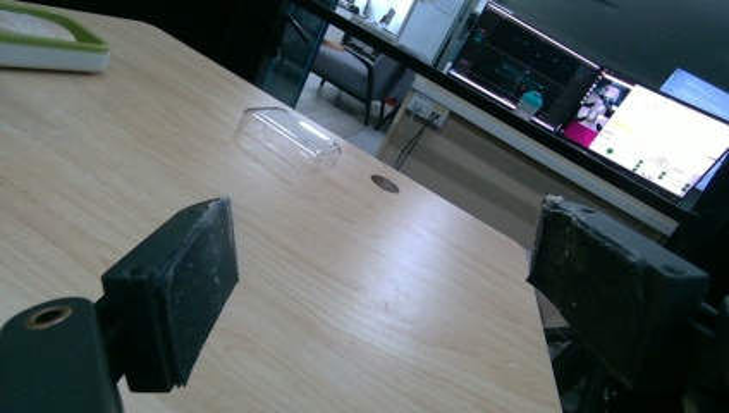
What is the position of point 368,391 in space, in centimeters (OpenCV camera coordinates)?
(0.3, 11.9, 24.0)

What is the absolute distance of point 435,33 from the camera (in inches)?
125.37

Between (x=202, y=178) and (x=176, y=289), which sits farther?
(x=202, y=178)

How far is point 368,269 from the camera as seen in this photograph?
0.36 m

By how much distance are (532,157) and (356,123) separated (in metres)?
1.79

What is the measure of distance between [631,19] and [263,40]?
2.70 m

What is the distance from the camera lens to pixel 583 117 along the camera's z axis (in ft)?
4.85

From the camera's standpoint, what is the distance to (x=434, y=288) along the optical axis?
381 mm

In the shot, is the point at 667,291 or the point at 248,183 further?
the point at 248,183

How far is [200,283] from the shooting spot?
74 mm

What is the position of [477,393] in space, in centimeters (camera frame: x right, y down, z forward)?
(8.6, 14.2, 28.2)

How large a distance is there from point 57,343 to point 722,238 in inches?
51.41

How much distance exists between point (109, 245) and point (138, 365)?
22.5cm

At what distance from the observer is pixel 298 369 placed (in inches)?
9.10

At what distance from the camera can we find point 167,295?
0.06 meters

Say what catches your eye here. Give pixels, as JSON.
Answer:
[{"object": "clear plastic lid", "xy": [287, 136]}]

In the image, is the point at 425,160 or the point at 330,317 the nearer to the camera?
the point at 330,317

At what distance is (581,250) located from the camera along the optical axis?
3.25 inches
